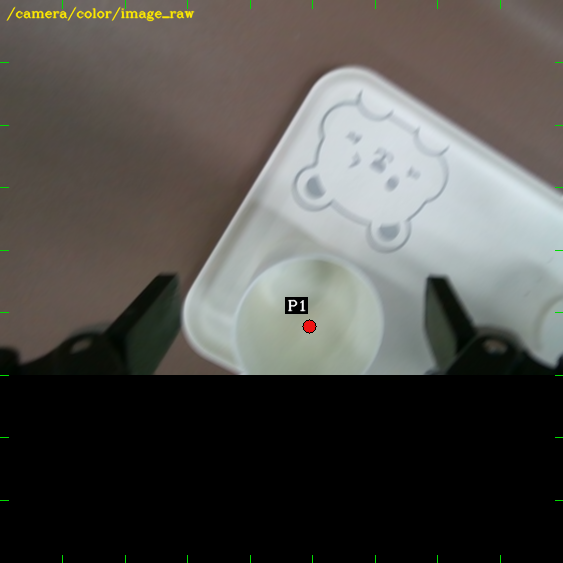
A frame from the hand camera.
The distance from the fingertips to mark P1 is 0.121 m.
